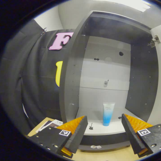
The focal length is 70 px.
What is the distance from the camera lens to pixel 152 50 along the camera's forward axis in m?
0.19

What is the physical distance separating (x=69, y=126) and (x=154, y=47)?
1.588ft

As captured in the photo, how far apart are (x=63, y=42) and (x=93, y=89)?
74.9 centimetres

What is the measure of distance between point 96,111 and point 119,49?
56.0cm

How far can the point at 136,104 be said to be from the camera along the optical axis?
0.31 meters

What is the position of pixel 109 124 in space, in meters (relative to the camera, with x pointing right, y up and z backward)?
(0.117, -0.240, -0.257)

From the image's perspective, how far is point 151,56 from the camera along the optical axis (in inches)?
8.30

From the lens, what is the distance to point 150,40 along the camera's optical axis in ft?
0.61

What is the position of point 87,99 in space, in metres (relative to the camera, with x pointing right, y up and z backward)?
(0.042, -0.152, -0.475)

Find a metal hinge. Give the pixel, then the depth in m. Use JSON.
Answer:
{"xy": [152, 40], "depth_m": 0.163}

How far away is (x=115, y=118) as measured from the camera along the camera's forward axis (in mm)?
307

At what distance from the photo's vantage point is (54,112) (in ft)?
2.29

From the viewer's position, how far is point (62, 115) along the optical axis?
0.18 metres

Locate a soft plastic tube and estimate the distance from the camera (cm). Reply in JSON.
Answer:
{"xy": [108, 114], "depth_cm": 24.6}

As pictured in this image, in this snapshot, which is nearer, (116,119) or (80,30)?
(80,30)

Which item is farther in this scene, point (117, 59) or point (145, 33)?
point (117, 59)

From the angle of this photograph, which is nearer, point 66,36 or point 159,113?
point 159,113

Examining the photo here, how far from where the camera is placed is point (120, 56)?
1.512 ft

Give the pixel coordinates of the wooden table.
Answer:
(108, 155)

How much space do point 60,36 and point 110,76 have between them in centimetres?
88.6
